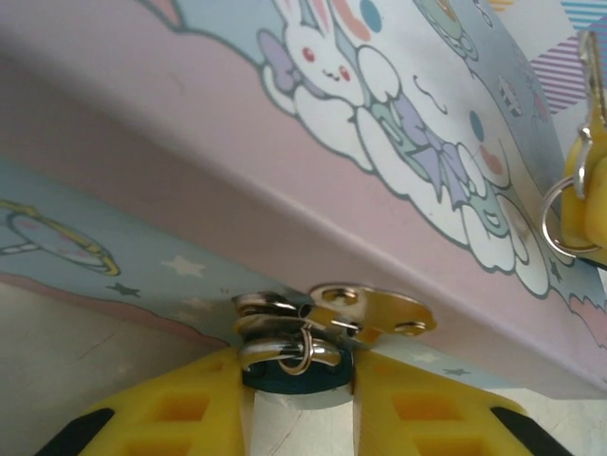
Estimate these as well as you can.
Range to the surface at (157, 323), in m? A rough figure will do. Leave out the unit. 0.09
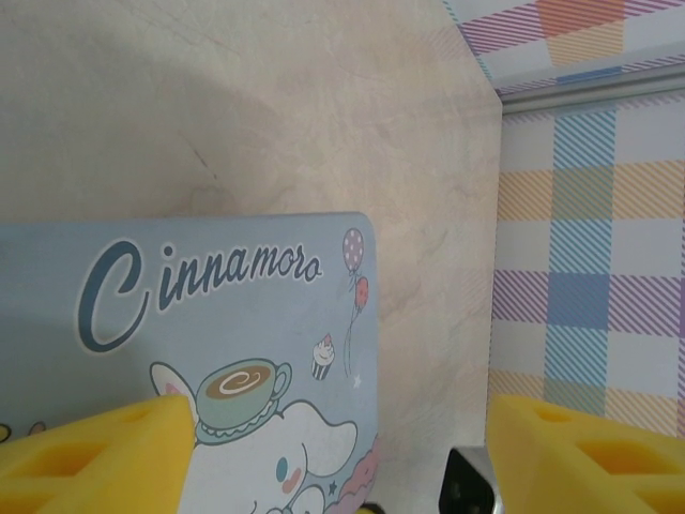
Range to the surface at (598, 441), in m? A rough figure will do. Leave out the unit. 0.07
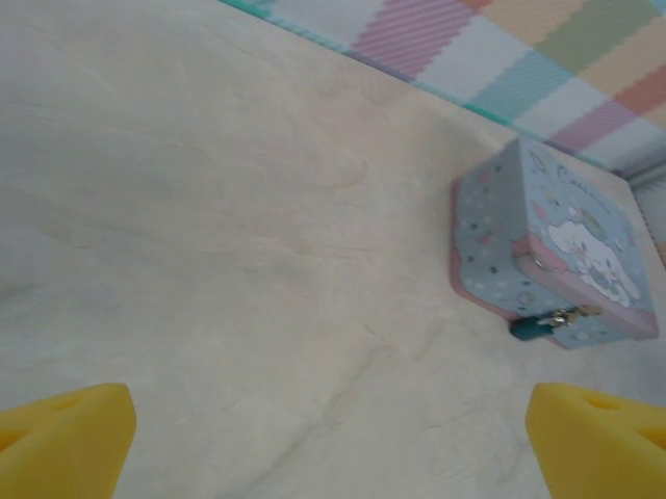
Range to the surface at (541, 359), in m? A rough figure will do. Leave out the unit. 0.36
